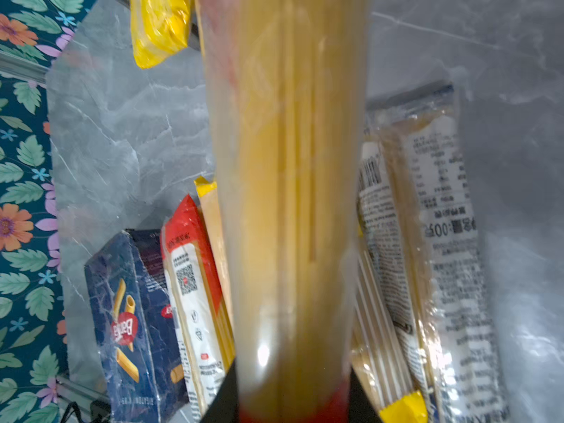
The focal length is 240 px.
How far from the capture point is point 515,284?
15.7cm

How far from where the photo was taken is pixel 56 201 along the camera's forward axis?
59.6 centimetres

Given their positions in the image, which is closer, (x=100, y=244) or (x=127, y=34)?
(x=127, y=34)

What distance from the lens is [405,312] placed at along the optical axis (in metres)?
0.16

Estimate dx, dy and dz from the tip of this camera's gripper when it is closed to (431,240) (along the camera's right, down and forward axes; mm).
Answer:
(93, -32, 53)

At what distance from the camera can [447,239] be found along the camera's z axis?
14.7 centimetres

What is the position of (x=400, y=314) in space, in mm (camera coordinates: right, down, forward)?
(81, 65, 162)

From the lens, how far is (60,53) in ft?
1.85

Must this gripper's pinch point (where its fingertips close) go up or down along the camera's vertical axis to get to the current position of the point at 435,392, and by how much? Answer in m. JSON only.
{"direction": "down", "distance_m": 0.056}

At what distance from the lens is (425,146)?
15.5 cm

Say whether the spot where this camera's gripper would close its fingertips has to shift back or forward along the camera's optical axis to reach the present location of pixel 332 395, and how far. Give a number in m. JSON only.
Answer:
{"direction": "back", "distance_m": 0.038}

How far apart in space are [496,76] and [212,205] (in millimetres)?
235

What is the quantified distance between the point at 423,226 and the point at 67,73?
2.525 ft

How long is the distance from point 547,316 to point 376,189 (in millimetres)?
127

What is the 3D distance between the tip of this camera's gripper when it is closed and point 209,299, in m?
0.14

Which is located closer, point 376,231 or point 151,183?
point 376,231

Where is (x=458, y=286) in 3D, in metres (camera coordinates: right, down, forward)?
(0.108, 0.043, 0.145)

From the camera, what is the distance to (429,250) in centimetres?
14.9

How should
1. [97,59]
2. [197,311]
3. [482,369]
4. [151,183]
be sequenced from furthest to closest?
[97,59] → [151,183] → [197,311] → [482,369]

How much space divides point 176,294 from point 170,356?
72 millimetres

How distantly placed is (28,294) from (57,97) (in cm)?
46.3

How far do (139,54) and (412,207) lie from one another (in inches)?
10.50

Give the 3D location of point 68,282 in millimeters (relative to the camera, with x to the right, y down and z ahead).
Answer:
(-510, 158, 571)

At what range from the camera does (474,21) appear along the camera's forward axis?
6.38 inches

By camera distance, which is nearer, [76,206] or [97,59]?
[97,59]

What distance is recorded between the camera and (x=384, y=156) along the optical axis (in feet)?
0.55

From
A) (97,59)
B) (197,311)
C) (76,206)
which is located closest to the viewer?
(197,311)
